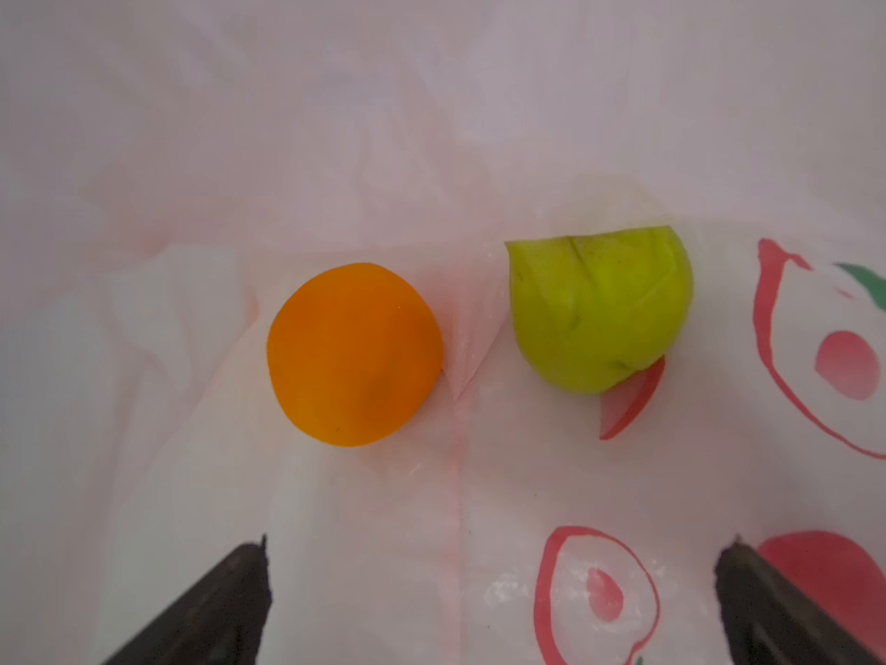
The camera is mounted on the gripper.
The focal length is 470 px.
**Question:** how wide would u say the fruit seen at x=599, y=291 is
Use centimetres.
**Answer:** 6.3

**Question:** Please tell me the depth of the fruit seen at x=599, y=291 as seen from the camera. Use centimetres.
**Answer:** 16.4

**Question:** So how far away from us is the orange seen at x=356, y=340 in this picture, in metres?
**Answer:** 0.186

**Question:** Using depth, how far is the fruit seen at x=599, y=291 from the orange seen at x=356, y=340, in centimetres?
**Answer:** 9.5

